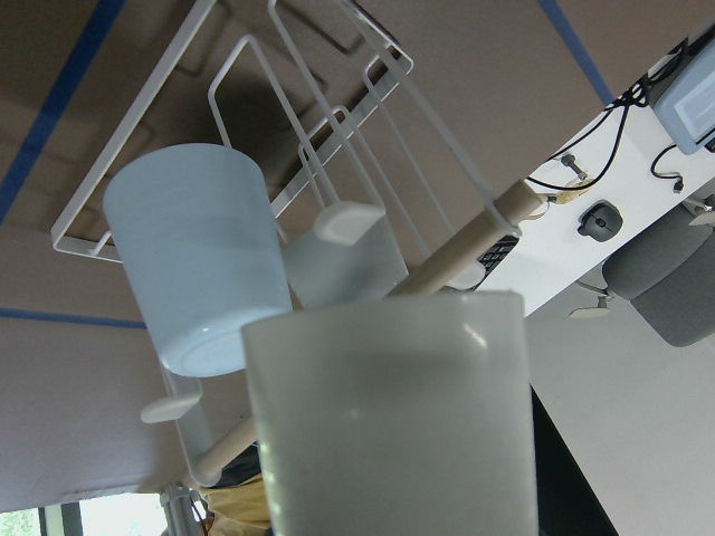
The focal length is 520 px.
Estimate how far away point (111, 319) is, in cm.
42.8
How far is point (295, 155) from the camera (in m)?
0.368
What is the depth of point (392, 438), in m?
0.102
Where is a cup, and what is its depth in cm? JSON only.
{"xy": [391, 402], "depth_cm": 10.2}
